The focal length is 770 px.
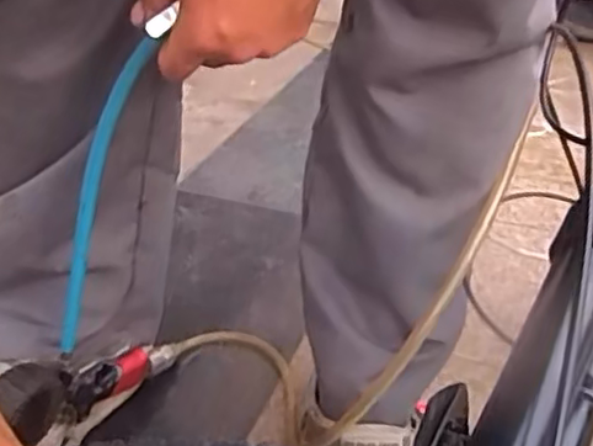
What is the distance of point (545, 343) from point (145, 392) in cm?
51.4

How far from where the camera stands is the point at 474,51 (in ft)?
1.499

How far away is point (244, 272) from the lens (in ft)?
3.158

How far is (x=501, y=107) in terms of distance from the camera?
19.83 inches

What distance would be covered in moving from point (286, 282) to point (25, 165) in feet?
1.442

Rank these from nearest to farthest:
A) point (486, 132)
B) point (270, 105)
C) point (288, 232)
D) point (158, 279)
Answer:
point (486, 132) < point (158, 279) < point (288, 232) < point (270, 105)

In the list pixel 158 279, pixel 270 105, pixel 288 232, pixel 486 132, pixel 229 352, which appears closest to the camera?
pixel 486 132

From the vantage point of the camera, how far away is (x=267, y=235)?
1.016 m

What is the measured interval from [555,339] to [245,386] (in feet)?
1.665

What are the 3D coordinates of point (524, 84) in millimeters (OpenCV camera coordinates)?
(148, -90, 504)

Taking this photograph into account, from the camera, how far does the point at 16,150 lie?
556 millimetres

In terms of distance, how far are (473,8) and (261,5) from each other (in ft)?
0.402

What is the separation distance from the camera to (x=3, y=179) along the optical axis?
0.600 m

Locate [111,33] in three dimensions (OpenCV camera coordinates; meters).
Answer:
(-0.136, -0.139, 0.555)

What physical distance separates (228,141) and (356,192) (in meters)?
0.796

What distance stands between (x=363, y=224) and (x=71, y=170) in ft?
0.747

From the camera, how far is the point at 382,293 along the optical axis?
601mm

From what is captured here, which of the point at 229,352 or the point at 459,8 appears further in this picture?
the point at 229,352

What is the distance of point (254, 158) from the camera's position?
1266 mm

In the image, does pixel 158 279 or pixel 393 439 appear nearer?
pixel 393 439

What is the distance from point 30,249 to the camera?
2.028ft

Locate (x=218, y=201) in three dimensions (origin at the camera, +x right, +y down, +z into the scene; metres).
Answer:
(-0.111, -0.031, 1.085)

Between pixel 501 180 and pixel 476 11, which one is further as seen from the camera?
pixel 501 180
